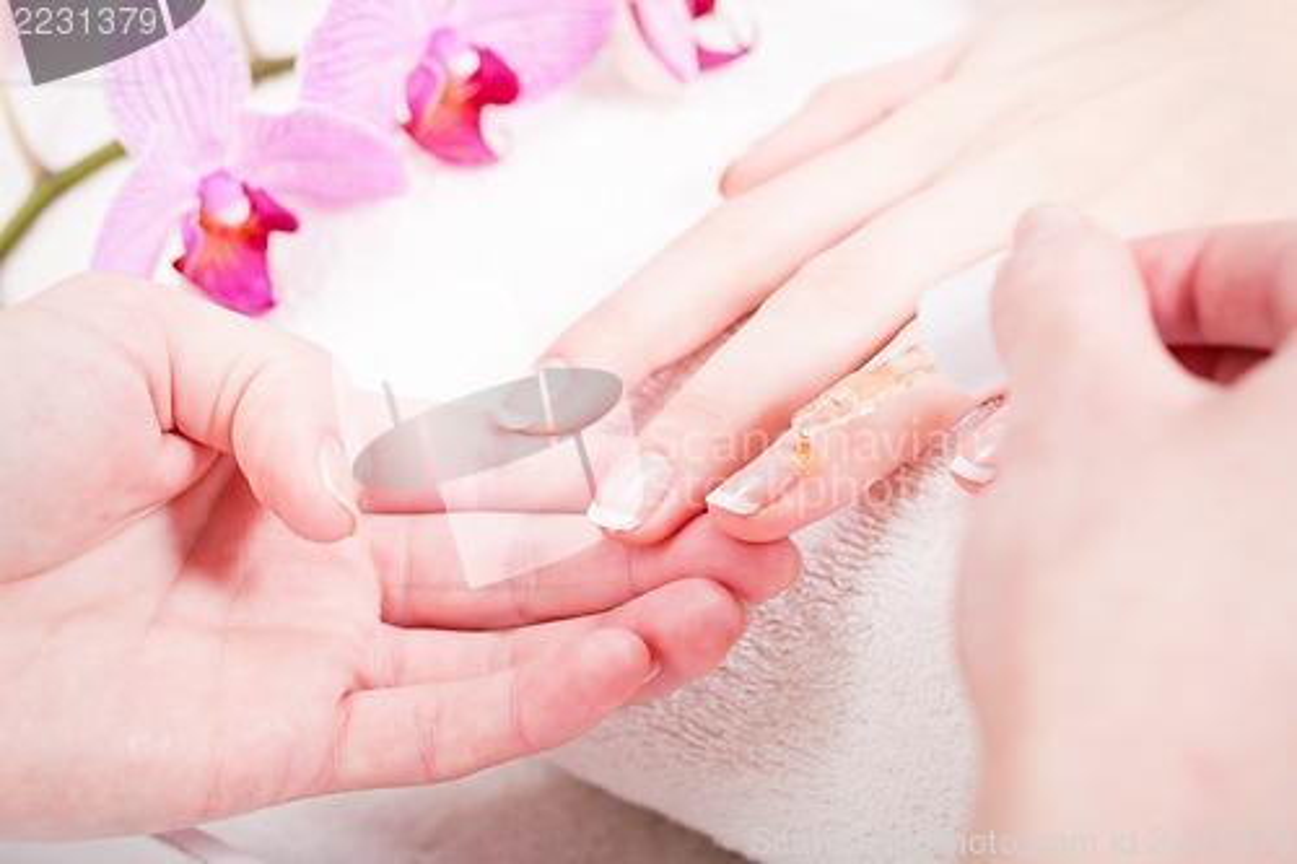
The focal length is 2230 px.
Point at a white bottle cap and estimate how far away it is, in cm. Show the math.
Location: (966, 330)
Edge pixels: (961, 273), (971, 395)
Size in pixels = √((971 − 961)² + (395 − 273)²) = 122 px
Physical size ≈ 1.8 cm
Distance from the camera = focal length × physical size / size in pixels = 2230 × 1.8 / 122 = 32.9 cm
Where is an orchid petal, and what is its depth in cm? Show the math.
Location: (317, 156)
Edge pixels: (237, 144), (403, 172)
Size in pixels = √((403 − 237)² + (172 − 144)²) = 168 px
Physical size ≈ 3.3 cm
Distance from the camera = focal length × physical size / size in pixels = 2230 × 3.3 / 168 = 43.8 cm
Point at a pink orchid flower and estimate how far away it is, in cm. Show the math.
Location: (224, 167)
Edge pixels: (120, 136), (400, 190)
Size in pixels = √((400 − 120)² + (190 − 136)²) = 285 px
Physical size ≈ 5.5 cm
Distance from the camera = focal length × physical size / size in pixels = 2230 × 5.5 / 285 = 43.0 cm
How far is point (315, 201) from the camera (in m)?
0.447
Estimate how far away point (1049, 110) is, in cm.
43.2
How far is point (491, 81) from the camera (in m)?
0.458
